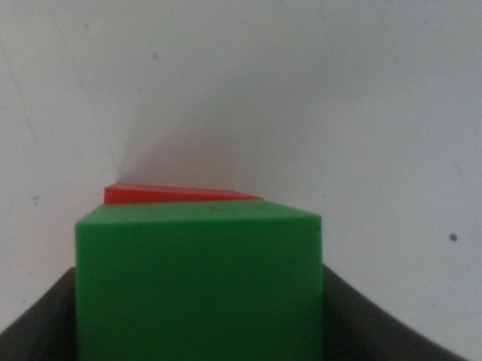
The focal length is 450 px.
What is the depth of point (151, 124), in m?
0.187
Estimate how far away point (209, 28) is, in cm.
18.8
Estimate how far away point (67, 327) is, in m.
0.092
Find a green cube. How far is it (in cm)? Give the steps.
Position in the image: (200, 270)
Opposite edges: (76, 280), (321, 280)
Span in pixels = 321 - 76 = 245 px
Real span ≈ 5.2 cm
Distance = focal length * real span / span in pixels = 450 * 5.2 / 245 = 9.6 cm
